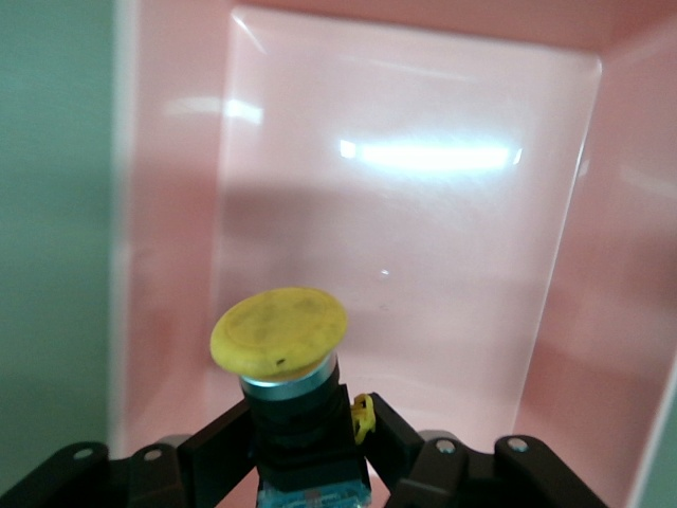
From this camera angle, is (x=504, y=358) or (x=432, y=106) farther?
(x=504, y=358)

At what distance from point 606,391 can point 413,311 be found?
0.370 feet

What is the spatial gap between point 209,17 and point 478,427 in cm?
30.9

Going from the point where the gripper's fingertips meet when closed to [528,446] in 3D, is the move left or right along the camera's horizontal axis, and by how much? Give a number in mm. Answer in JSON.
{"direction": "right", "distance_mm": 58}

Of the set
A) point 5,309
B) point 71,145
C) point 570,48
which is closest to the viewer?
point 570,48

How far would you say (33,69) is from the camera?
243 mm

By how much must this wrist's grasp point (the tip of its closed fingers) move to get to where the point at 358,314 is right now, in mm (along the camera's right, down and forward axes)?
(22, -21, 108)

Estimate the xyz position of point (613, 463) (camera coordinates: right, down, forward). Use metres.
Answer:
(0.129, 0.099, 0.193)

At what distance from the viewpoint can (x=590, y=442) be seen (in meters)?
0.207

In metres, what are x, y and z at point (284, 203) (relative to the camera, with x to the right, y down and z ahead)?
(-0.036, -0.033, 0.257)

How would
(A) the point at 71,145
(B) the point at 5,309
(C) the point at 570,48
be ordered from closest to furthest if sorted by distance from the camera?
1. (C) the point at 570,48
2. (A) the point at 71,145
3. (B) the point at 5,309

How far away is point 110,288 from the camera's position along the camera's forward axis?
0.891 feet

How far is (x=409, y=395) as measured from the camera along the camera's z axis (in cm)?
28.3

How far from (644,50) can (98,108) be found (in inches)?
11.84

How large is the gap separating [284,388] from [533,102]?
8.70 inches

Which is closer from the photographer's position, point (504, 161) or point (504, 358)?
point (504, 161)

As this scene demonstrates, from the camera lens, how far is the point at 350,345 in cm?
27.7

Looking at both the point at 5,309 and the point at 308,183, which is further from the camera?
the point at 5,309

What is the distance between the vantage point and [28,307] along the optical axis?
0.904ft

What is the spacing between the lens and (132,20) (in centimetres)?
16.2

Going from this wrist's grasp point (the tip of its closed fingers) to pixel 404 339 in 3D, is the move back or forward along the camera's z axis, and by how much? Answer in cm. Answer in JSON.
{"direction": "forward", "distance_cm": 11.0}

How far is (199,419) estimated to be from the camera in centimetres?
29.3

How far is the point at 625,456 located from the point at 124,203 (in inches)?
9.88

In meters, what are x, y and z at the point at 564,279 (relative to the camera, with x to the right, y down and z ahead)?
(0.133, 0.014, 0.242)

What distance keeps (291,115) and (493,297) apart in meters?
0.171

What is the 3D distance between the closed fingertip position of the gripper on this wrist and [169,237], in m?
0.119

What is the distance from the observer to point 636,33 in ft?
0.652
